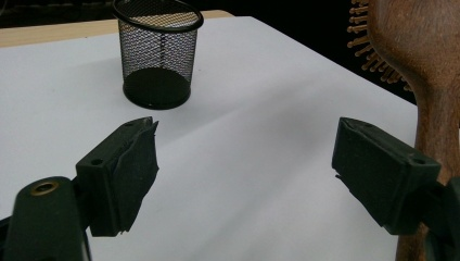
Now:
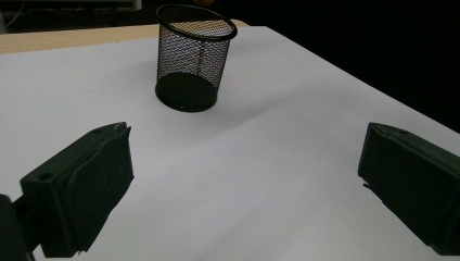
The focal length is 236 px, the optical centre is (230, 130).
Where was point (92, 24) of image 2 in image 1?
[80, 20]
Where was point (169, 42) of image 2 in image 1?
[132, 37]
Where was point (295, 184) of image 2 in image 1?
[270, 181]
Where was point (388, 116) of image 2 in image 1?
[374, 106]
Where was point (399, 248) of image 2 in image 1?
[376, 244]
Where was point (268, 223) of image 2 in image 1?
[237, 223]
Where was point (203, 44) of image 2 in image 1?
[166, 36]
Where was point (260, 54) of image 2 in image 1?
[243, 46]
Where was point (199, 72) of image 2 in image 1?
[168, 66]
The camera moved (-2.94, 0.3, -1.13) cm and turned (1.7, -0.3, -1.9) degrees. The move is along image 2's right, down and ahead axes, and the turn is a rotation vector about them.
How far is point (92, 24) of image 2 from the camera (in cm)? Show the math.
Match in image 1: (80, 20)
Lens distortion: small
Corrected for the turn = (80, 20) rotated by (-1.7, 0.3, 1.9) degrees = (87, 24)
Disparity in x = 87 - 92 = -5 px, too small to triangulate
Depth by eye ≈ 174.6 cm
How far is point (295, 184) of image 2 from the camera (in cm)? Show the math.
Match in image 1: (270, 181)
Lens distortion: small
Corrected for the turn = (270, 181) rotated by (-1.7, 0.3, 1.9) degrees = (270, 190)
Disparity in x = 270 - 295 = -25 px
Pixels from centre = 270 - 230 = 40 px
Depth = (focal length * move right - pixels from centre * move ahead) / disparity = (236 * (-2.94) - 40 * (-1.13)) / (-25) = (-693.84 - (-45.2)) / (-25) = -648.64 / (-25) = 25.9 cm
